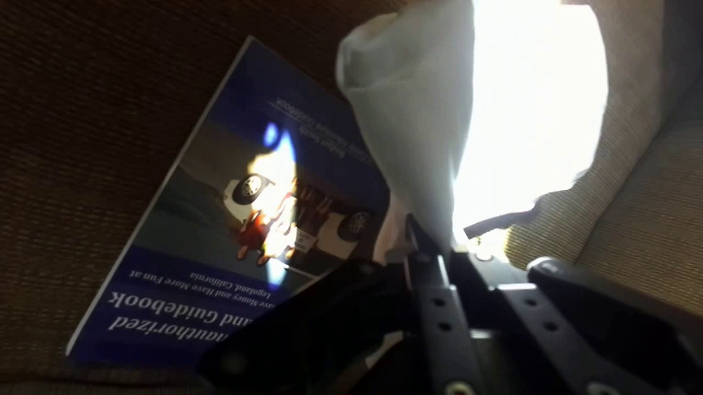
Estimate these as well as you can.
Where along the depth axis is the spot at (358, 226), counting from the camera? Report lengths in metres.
Looks like 0.327 m.
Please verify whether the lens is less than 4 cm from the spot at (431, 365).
No
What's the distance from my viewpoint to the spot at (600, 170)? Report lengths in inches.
It's roughly 17.7 in from the lens.
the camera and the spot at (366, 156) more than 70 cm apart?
No
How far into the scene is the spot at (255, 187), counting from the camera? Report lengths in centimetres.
27.6 cm from the camera.
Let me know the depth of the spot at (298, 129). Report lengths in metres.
0.271 m.
